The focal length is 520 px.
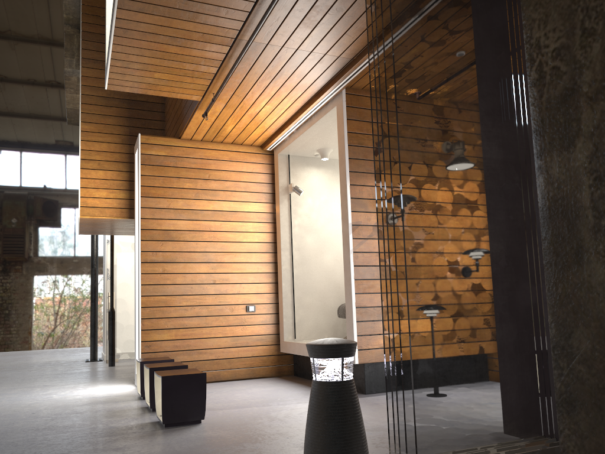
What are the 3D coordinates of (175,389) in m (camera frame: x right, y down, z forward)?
(-0.97, 1.04, 3.98)

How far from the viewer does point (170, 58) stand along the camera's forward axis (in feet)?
14.9

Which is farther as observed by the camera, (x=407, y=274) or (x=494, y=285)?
(x=494, y=285)

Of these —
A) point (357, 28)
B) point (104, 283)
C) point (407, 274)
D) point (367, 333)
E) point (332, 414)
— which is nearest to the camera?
point (407, 274)

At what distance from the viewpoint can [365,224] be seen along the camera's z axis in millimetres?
5174

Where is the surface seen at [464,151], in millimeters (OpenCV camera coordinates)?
(806, -506, 2611)

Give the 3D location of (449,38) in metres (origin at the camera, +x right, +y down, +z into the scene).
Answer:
(0.75, -1.09, 2.66)

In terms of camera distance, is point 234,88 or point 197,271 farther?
point 197,271

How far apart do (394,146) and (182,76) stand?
10.0 feet

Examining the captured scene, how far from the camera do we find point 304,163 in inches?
279

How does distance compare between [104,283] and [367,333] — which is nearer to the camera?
[367,333]

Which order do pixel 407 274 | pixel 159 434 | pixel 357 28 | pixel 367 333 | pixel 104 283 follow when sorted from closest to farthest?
1. pixel 407 274
2. pixel 159 434
3. pixel 357 28
4. pixel 367 333
5. pixel 104 283

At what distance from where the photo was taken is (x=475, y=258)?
2.56 meters

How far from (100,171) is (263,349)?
133 inches

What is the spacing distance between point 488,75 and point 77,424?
155 inches

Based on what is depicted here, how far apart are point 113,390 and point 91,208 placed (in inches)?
101

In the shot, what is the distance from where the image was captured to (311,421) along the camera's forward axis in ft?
8.64

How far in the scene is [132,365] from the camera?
9.28 metres

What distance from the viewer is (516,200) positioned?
2.71m

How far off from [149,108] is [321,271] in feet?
11.5

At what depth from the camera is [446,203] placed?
8.30ft

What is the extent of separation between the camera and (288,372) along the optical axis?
6.84 m

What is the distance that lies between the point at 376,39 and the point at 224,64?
7.72 ft
